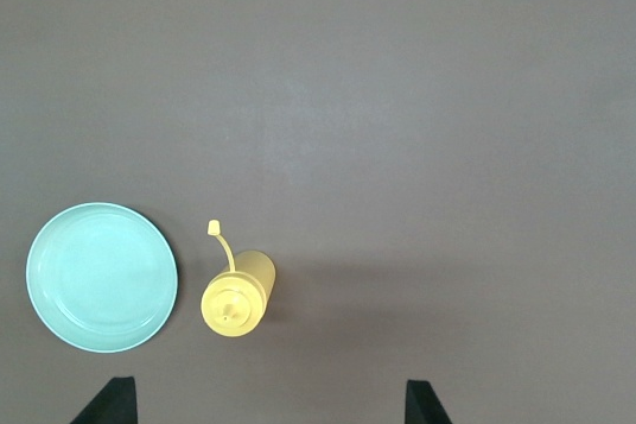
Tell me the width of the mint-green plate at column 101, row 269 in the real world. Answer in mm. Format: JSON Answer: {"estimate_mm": 197}
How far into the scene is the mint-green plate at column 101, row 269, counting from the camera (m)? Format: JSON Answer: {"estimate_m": 0.607}
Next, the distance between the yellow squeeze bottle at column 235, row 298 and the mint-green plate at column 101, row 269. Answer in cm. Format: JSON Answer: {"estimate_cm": 26.6}
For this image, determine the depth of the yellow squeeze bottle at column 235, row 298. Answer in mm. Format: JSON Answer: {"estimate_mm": 437}
